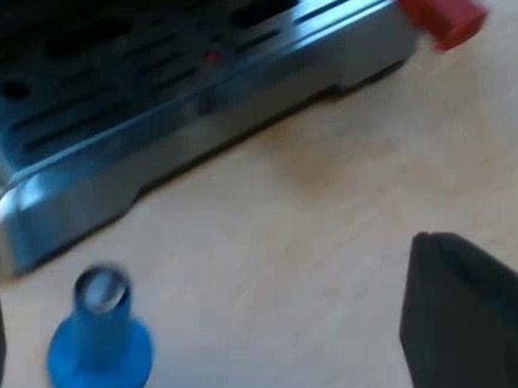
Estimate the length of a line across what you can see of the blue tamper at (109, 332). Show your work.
True size ≈ 4.5 cm
Edges: (55, 332), (149, 332)
Size in pixels = 149 - 55 = 94 px
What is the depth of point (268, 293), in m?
0.390
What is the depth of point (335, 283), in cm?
39.7
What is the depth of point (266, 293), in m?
0.390
